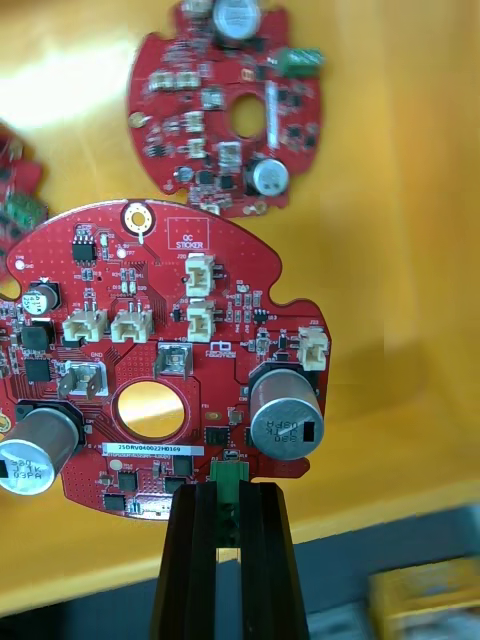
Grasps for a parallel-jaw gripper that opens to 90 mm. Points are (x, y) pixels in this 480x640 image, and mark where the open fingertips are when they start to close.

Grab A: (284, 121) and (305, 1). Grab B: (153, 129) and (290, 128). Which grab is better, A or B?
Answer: A

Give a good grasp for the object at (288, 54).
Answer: [[288, 102], [304, 25]]

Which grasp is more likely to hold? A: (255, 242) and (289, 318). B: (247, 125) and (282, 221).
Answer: B

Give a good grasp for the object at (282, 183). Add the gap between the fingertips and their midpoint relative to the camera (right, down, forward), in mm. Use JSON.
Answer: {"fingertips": [[258, 215], [269, 136]], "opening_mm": 36, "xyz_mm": [16, -64, 188]}

